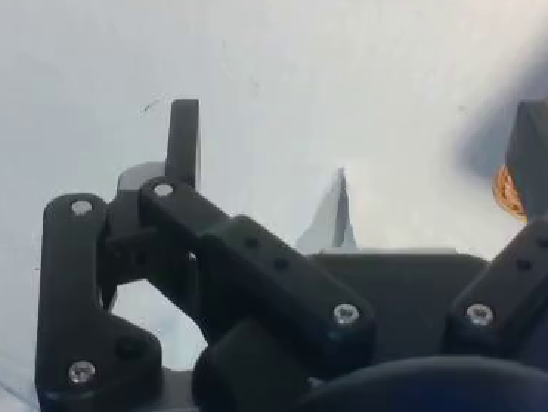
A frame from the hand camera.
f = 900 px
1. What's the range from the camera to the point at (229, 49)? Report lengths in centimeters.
62.2 cm
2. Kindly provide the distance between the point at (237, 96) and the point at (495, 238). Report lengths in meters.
0.255 m
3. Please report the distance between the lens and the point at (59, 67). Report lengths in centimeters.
63.2 cm
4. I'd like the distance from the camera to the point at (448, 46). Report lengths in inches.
24.4 in
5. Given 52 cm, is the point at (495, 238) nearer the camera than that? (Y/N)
N
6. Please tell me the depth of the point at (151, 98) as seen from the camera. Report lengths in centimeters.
65.2 cm
